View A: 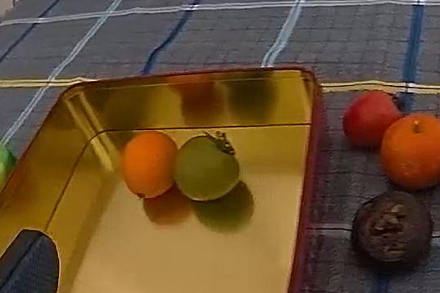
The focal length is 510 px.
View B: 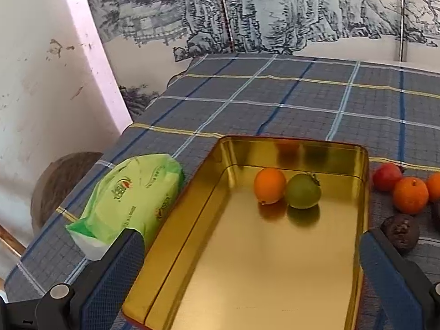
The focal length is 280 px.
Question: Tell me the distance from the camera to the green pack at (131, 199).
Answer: 0.273 metres

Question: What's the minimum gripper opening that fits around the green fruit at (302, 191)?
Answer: 0.037 metres

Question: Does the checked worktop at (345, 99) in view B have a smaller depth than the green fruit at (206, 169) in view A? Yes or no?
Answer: no

